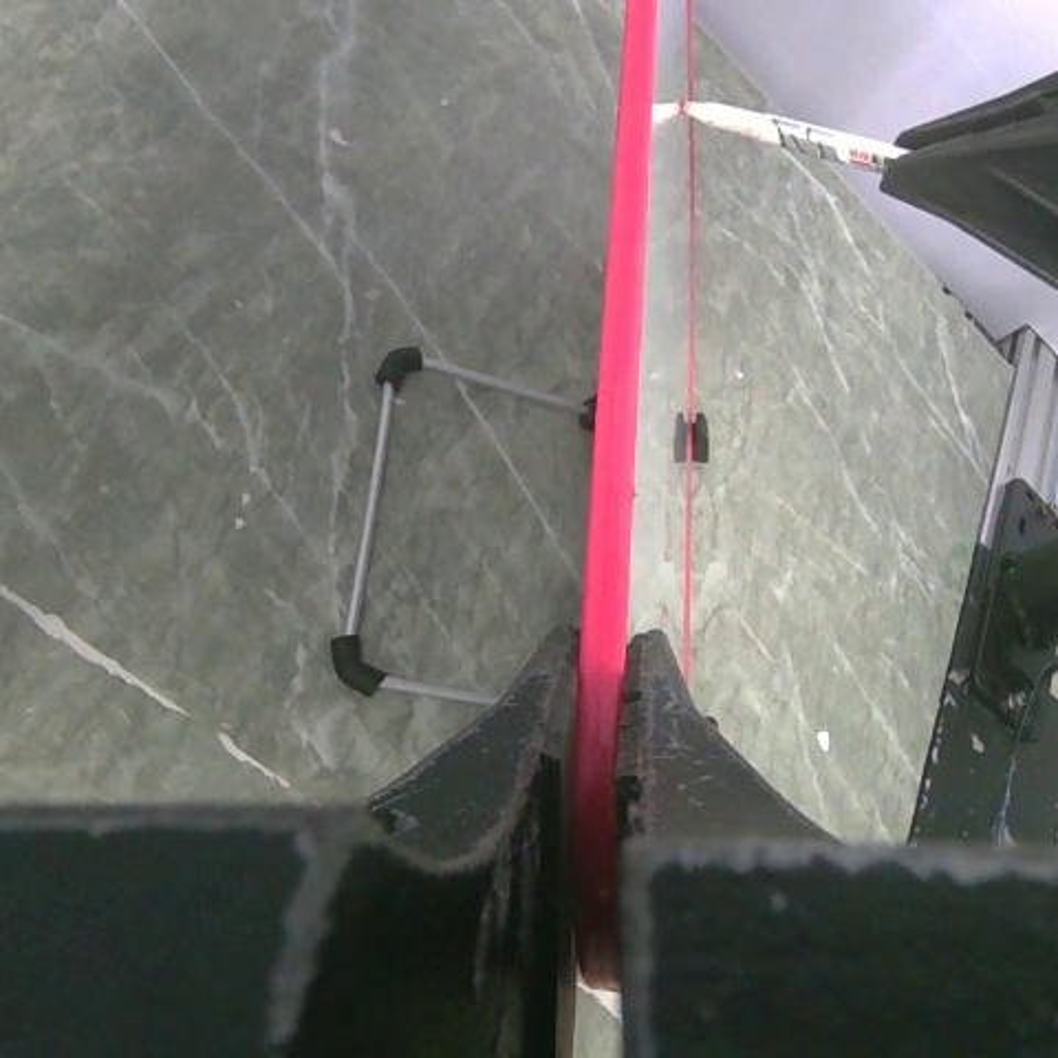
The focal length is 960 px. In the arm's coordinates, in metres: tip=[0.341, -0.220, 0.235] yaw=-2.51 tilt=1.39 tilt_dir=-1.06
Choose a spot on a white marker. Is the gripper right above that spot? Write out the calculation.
White marker: pixel (829, 144)
Spot straight below the gripper: (237, 836)
Gap right in the picture: about 0.113 m
Gap up in the picture: about 0.227 m
Picture right, in the arm's axes = (cos(yaw), sin(yaw)) = (cos(-2.51), sin(-2.51)) = (-0.807, -0.590)
Picture up, in the arm's axes = (-sin(yaw), cos(yaw)) = (0.590, -0.807)
Move = gap right * picture right + gap up * picture up = 0.113 * (-0.807, -0.590) + 0.227 * (0.590, -0.807) = (0.043, -0.250) m
Goal = tip + move = (0.341, -0.220) + (0.043, -0.250) = (0.384, -0.470) m
Length of the move = sqrt(0.043^2 + (-0.250)^2) = 0.254 m
Lined up (within 0.02 m)? 0.254 >= 0.02, so no
